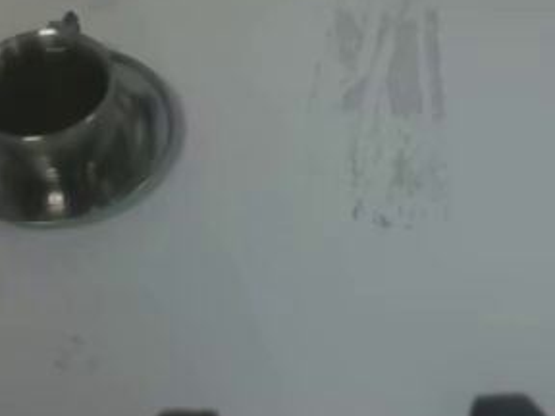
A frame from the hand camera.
Where along the depth axis is the surface at (4, 284), counting from the camera? Round it.
Answer:
Around 43 centimetres.
Where along the depth axis is the surface at (284, 31), counting from the camera? Round it.
Answer:
Around 51 centimetres.
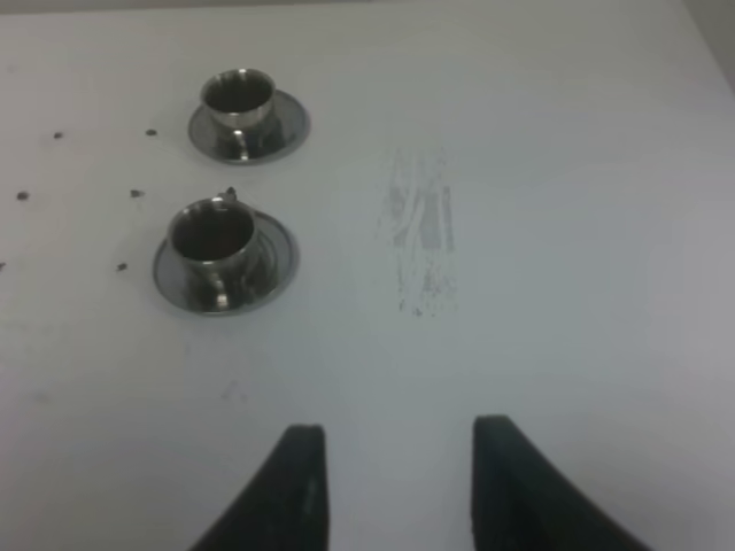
Where along the depth axis is the surface at (696, 255), counting from the camera? Round it.
Answer:
Around 47 centimetres.
Where along the depth axis is the surface at (37, 206), counting from the camera? Round it.
Answer:
Around 52 centimetres.
